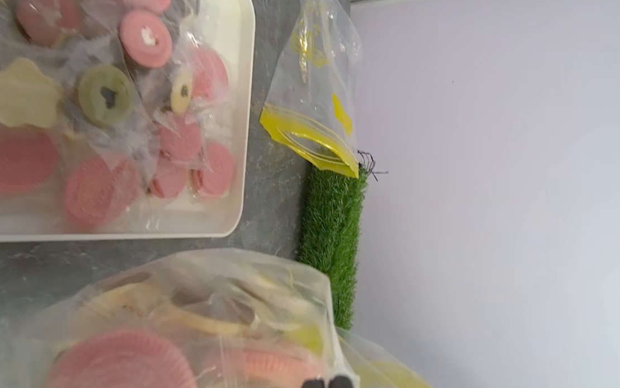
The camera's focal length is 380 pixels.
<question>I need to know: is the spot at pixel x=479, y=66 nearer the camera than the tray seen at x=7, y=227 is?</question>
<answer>No.</answer>
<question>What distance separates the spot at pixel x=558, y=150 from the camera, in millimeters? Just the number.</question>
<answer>627</answer>
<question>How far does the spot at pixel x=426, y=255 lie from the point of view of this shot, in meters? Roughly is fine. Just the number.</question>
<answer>0.70</answer>
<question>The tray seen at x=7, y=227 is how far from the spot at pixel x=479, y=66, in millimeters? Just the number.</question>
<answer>709</answer>
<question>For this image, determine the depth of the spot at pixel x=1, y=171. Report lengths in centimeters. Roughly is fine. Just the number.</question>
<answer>19</answer>
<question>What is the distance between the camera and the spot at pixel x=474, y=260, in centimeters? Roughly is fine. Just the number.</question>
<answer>67</answer>
